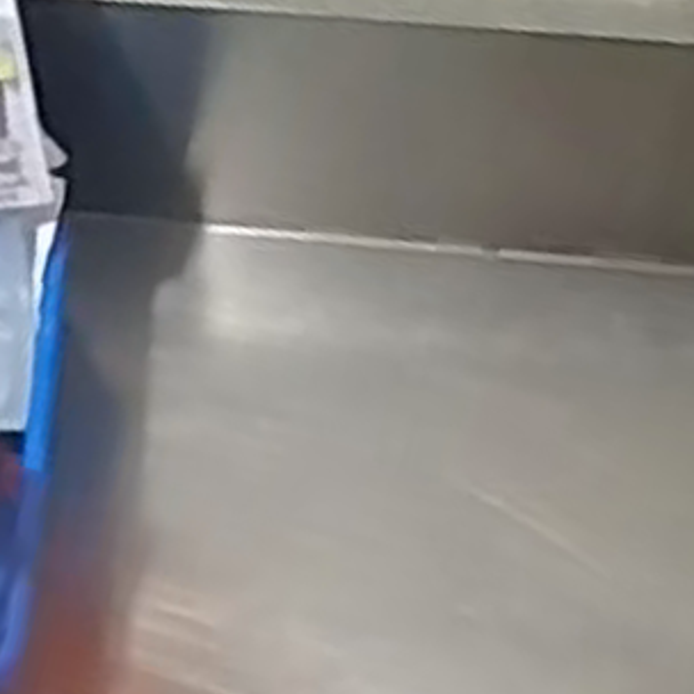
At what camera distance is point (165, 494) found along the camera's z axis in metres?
0.60

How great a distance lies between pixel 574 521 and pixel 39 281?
0.647 feet

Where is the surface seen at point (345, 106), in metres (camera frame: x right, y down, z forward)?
(0.000, -0.091, 0.657)

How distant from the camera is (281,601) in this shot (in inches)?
22.66

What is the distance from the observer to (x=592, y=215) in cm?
66.9

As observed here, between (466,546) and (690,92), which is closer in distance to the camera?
(466,546)

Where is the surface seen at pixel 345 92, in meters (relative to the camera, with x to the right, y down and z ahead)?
(0.000, -0.096, 0.654)

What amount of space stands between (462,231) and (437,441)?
109 millimetres

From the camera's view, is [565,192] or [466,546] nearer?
[466,546]

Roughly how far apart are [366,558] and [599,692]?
0.297ft

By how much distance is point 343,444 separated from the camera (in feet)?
1.97

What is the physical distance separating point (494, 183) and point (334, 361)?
0.11 meters

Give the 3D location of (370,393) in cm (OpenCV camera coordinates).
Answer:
(0.9, 1.7, 61.0)

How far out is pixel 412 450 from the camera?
0.60m

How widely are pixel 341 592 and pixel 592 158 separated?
202 mm

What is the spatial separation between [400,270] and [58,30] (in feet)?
0.49

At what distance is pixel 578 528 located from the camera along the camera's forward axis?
0.58 meters

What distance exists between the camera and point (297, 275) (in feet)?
2.07

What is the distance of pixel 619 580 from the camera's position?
572 mm

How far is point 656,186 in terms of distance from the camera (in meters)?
0.66
